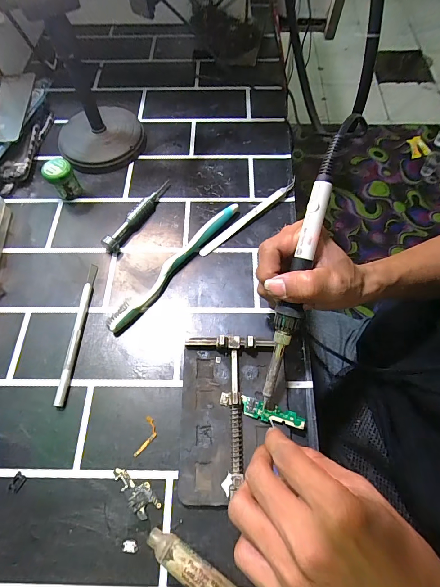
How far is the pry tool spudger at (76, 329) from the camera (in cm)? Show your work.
Edges: (95, 264), (58, 408)
True span across the view ≈ 14.1 cm
Span in pixels = sqrt((95 - 58)^2 + (408 - 264)^2) = 149 px
Focal length ≈ 320 px
Distance = focal length * true span / span in pixels = 320 * 14.1 / 149 = 30.3 cm
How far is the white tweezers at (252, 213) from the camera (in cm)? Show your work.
Edges: (199, 254), (294, 183)
True span across the view ≈ 13.3 cm
Span in pixels = sqrt((294 - 199)^2 + (254 - 183)^2) = 119 px
Distance = focal length * true span / span in pixels = 320 * 13.3 / 119 = 35.8 cm
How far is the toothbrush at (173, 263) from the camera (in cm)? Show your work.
Edges: (110, 331), (238, 205)
True span across the view ≈ 18.6 cm
Span in pixels = sqrt((238 - 110)^2 + (331 - 205)^2) = 180 px
Distance = focal length * true span / span in pixels = 320 * 18.6 / 180 = 33.1 cm
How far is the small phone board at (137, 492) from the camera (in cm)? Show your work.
Edges: (115, 468), (146, 520)
True span across the view ≈ 4.7 cm
Span in pixels = sqrt((146 - 115)^2 + (520 - 468)^2) = 61 px
Distance = focal length * true span / span in pixels = 320 * 4.7 / 61 = 24.7 cm
